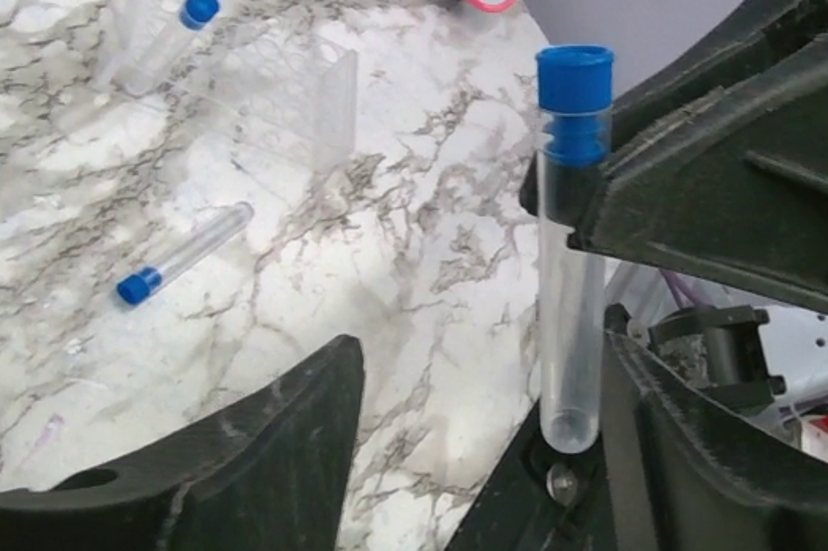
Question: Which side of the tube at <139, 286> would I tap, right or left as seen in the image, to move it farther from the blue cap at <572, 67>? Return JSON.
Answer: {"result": "right"}

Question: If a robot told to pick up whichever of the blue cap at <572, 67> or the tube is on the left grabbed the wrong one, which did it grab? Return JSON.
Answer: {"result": "the blue cap"}

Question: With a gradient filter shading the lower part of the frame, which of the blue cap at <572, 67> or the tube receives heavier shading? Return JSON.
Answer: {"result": "the tube"}

